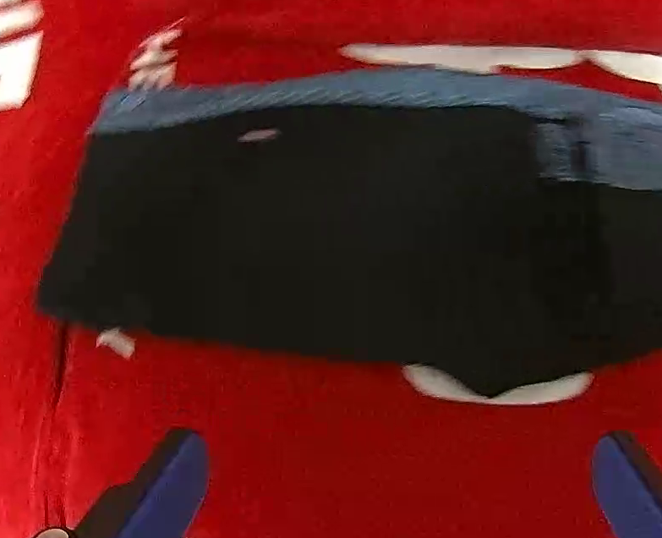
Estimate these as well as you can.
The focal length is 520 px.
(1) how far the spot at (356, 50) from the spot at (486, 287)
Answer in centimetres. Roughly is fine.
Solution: About 21 cm, straight-line.
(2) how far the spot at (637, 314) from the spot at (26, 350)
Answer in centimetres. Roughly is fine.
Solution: About 43 cm, straight-line.
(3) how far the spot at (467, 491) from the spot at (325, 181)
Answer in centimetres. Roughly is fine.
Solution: About 22 cm, straight-line.
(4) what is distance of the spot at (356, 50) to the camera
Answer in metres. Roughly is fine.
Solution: The camera is 0.38 m from the spot at (356, 50).
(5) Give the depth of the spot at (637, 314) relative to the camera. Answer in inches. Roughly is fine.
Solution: The depth is 11 in.
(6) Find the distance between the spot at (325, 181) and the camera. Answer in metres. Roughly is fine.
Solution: About 0.33 m from the camera.
